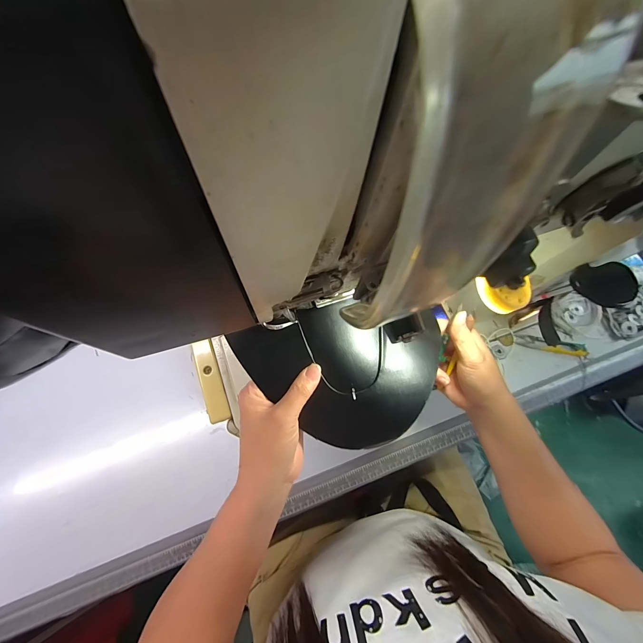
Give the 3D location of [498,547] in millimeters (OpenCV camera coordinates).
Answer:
(268, 343, 463)

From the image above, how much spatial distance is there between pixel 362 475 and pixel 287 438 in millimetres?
218

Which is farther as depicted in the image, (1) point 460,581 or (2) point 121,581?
(2) point 121,581

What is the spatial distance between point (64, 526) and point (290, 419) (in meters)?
0.354

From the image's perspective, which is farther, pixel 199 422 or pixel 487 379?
pixel 199 422

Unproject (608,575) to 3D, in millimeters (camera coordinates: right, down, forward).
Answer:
(274, 243, 292)

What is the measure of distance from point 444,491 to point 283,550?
0.889ft

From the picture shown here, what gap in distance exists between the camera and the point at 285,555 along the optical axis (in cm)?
46.4

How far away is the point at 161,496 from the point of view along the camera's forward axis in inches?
15.31

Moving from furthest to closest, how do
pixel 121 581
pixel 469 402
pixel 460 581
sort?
pixel 121 581
pixel 469 402
pixel 460 581

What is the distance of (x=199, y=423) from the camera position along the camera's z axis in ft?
1.387

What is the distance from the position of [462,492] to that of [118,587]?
494 mm

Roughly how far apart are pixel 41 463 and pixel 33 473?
1.3cm

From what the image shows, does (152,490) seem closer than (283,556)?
Yes

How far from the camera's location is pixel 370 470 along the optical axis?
417mm

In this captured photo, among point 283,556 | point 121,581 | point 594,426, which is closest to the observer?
point 121,581

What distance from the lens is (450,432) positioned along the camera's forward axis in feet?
1.430

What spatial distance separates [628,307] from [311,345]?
22.78 inches

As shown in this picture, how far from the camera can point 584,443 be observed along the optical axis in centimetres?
115.8

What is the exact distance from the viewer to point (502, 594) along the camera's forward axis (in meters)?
0.221

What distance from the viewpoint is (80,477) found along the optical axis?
39.3 centimetres

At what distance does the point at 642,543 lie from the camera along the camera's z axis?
102.4cm

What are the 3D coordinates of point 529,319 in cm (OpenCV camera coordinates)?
(34.2, -0.3, 50.4)
